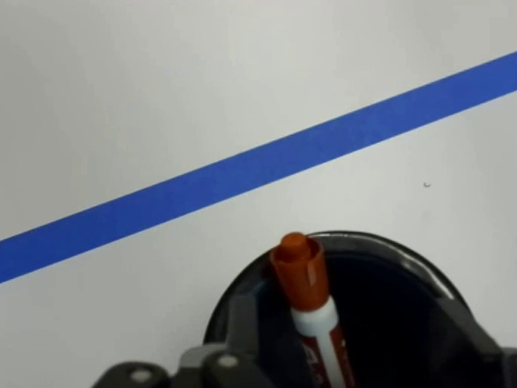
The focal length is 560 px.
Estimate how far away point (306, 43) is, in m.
0.34
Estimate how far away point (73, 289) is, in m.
0.30
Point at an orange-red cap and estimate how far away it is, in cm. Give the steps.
Pixel: (297, 259)
Edges: (287, 234), (319, 307)
Size in the image = √((319 − 287)² + (307 − 234)²) = 80 px
Physical size ≈ 2.9 cm
Distance from the camera = focal length × physical size / size in the image = 560 × 2.9 / 80 = 20.3 cm
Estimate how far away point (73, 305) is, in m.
0.30
